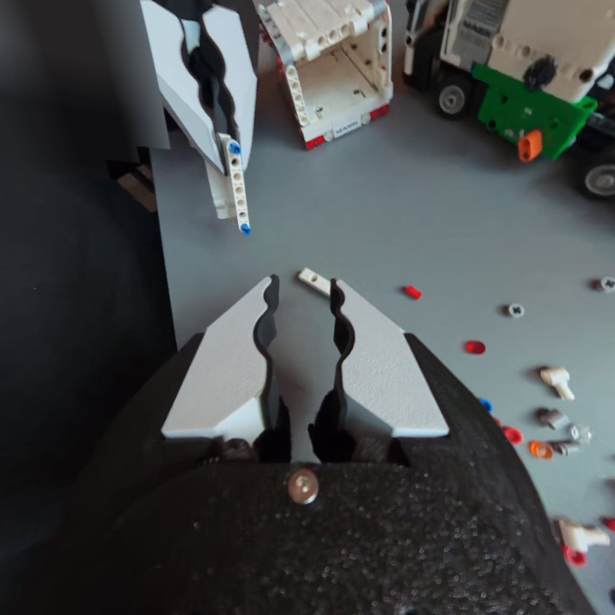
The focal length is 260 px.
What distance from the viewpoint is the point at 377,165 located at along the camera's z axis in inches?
7.98

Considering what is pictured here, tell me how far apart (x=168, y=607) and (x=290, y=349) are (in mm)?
140

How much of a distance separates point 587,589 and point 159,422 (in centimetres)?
19.0

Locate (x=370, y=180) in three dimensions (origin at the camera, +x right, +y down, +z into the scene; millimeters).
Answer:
(49, -99, 200)

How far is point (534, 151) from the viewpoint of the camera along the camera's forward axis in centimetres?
15.5

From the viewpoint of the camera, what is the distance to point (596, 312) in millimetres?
140

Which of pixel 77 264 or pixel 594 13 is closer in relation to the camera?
pixel 594 13

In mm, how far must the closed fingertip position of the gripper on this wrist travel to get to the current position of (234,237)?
98

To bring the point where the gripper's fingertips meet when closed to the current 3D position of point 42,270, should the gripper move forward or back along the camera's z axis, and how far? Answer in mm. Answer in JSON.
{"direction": "forward", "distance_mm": 26}

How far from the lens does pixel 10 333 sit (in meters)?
0.149

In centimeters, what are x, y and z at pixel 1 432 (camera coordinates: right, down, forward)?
(-15.7, 6.4, 13.2)

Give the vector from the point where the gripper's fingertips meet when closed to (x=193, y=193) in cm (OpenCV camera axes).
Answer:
(-10.6, -9.2, 9.1)

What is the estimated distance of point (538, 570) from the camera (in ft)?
0.140

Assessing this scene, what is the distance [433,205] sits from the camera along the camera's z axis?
0.181 m

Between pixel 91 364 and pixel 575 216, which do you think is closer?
pixel 575 216

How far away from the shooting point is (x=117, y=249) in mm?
242

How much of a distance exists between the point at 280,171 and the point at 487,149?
0.518 ft

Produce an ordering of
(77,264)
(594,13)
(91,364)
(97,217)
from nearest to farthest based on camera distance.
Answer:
1. (594,13)
2. (91,364)
3. (77,264)
4. (97,217)

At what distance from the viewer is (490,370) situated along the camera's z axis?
0.144 metres

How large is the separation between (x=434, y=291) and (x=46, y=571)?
0.596ft

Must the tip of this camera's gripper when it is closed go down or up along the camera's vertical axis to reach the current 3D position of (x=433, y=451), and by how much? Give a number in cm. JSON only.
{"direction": "down", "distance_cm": 4.8}

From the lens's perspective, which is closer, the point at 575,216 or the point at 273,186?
the point at 575,216

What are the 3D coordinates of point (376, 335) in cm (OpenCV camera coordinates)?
(2.5, 1.0, 9.3)

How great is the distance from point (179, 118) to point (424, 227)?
0.170m

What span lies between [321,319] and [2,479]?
184 millimetres

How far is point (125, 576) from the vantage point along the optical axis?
1.55 inches

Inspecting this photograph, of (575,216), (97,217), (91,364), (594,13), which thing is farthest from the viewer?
(97,217)
